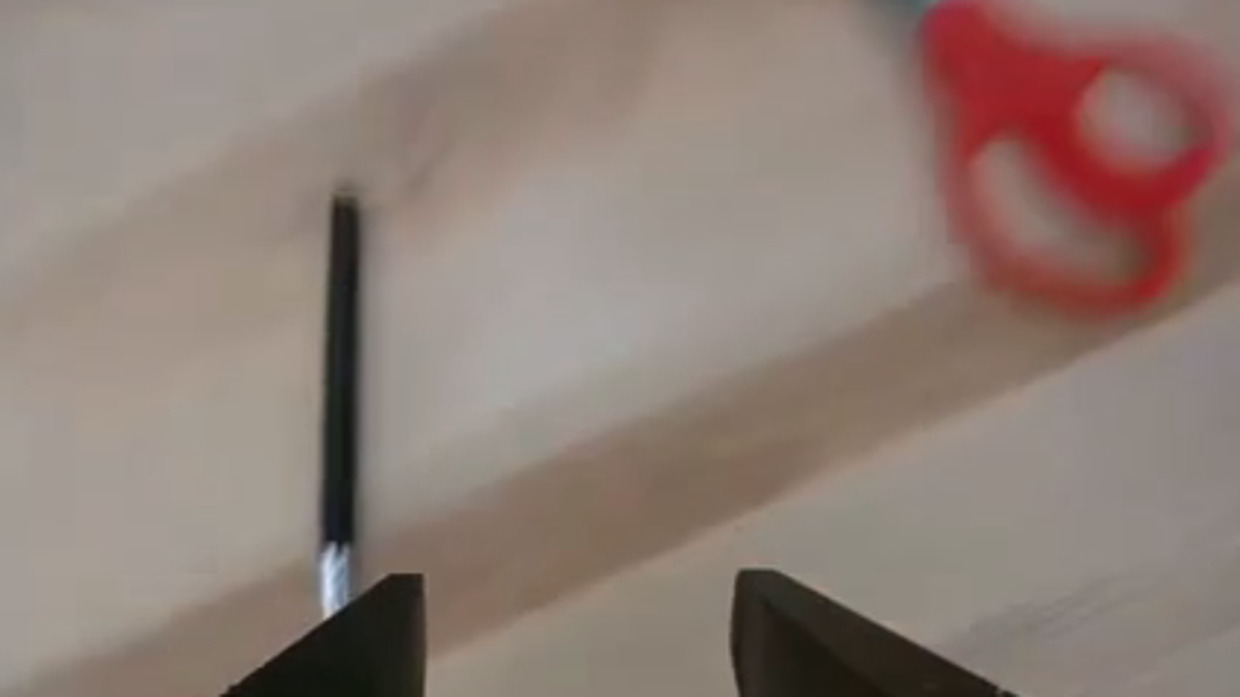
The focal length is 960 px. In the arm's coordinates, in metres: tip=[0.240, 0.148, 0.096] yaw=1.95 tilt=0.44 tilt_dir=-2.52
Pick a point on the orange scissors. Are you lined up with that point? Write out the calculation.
Orange scissors: pixel (1012, 77)
Going straight down, the gripper lands at: (606, 575)
Error right in the image ≈ 0.090 m
Error up in the image ≈ 0.107 m
Image right, in the arm's axes = (cos(yaw), sin(yaw)) = (cos(1.95), sin(1.95)) = (-0.370, 0.929)
Image up, in the arm's axes = (-sin(yaw), cos(yaw)) = (-0.929, -0.370)
Move = error right · image right + error up · image up = 0.090 · (-0.370, 0.929) + 0.107 · (-0.929, -0.370) = (-0.133, 0.044) m
Goal = tip + move = (0.240, 0.148) + (-0.133, 0.044) = (0.107, 0.192) m
Length of the move = √((-0.133)² + 0.044²) = 0.140 m
Lined up (within 0.02 m)? 0.140 ≥ 0.02, so no
